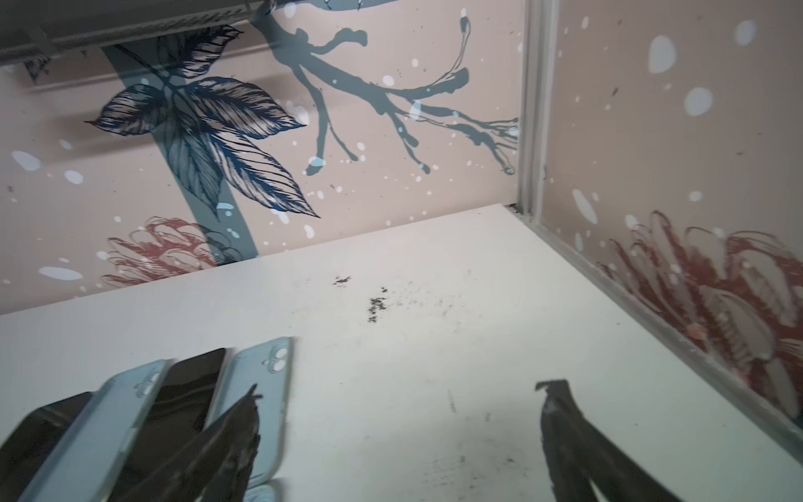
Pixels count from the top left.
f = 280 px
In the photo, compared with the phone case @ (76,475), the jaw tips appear higher.
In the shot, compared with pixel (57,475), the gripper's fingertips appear higher.
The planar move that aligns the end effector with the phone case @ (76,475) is 30.7 centimetres left and 21.6 centimetres down.
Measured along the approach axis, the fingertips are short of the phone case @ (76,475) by 9.1 centimetres.
